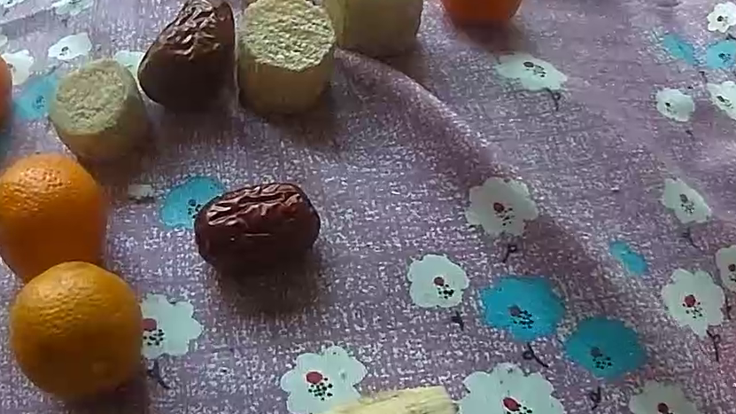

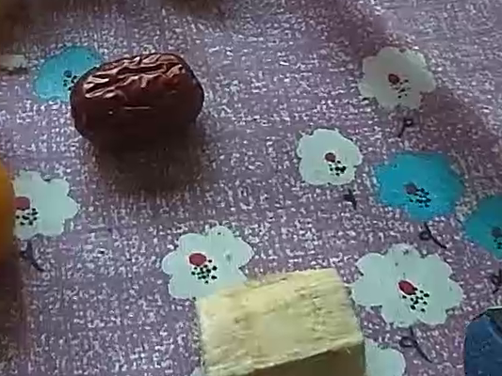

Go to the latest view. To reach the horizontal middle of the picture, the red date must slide right.
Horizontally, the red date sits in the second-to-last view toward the left.
